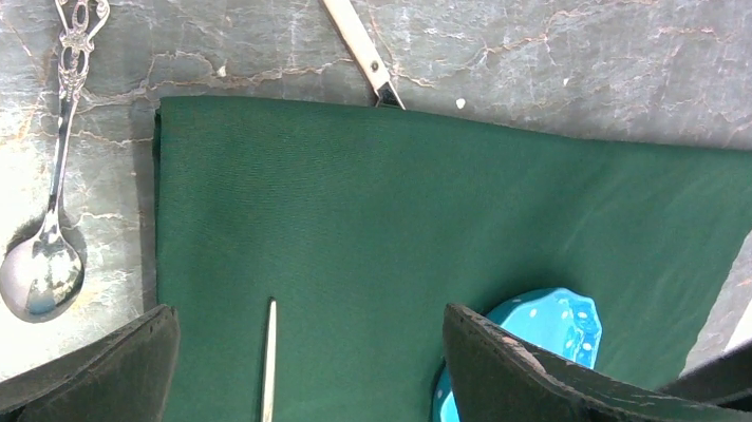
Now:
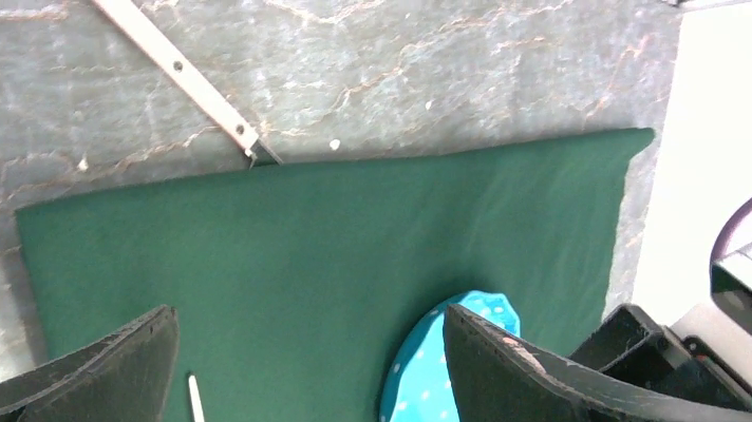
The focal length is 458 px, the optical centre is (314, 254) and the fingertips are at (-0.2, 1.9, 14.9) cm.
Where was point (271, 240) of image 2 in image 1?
[378, 185]
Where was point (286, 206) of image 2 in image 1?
[401, 154]
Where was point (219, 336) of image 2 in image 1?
[306, 269]
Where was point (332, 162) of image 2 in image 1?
[455, 120]
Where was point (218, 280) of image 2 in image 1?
[319, 212]
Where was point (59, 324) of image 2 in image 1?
[171, 219]
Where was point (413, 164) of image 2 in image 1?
[535, 139]
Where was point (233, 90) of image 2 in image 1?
[375, 26]
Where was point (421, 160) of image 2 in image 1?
[544, 138]
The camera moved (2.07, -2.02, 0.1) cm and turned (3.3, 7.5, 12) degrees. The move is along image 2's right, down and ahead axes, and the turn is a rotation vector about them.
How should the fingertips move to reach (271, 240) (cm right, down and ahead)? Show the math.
Match in image 1: (378, 185)
Lens distortion: small
Without the rotation = (378, 185) rotated by (-3.3, -7.5, -12) degrees = (305, 207)
Shift in x = 305 - 271 = 34 px
Pixels from centre = 305 - 314 = -9 px
Depth = (focal length · move right - pixels from centre · move ahead) / shift = (458 · 2.07 - (-9) · 0.1) / 34 = (948.06 - (-0.9)) / 34 = 948.96 / 34 = 27.9 cm
Right of the camera = (x - centre x) · depth / focal length = (271 - 314) · 27.9 / 458 = -2.6 cm
Down from the camera = (y - centre y) · depth / focal length = (240 - 254) · 27.9 / 458 = -0.9 cm
From the fingertips = (right, down, depth) - fingertips = (-2.6, -0.9, 27.9) - (-0.2, 1.9, 14.9) = (-2.4, -2.8, 13.0) cm
Between the fingers? no
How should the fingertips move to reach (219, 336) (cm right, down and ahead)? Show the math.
Match in image 1: (306, 269)
Lens distortion: small
Without the rotation = (306, 269) rotated by (-3.3, -7.5, -12) degrees = (252, 303)
Shift in x = 252 - 219 = 33 px
Pixels from centre = 252 - 314 = -62 px
Depth = (focal length · move right - pixels from centre · move ahead) / shift = (458 · 2.07 - (-62) · 0.1) / 33 = (948.06 - (-6.2)) / 33 = 954.26 / 33 = 28.9 cm
Right of the camera = (x - centre x) · depth / focal length = (219 - 314) · 28.9 / 458 = -6.0 cm
Down from the camera = (y - centre y) · depth / focal length = (336 - 254) · 28.9 / 458 = 5.2 cm
From the fingertips = (right, down, depth) - fingertips = (-6.0, 5.2, 28.9) - (-0.2, 1.9, 14.9) = (-5.8, 3.3, 14.0) cm
Between the fingers? no
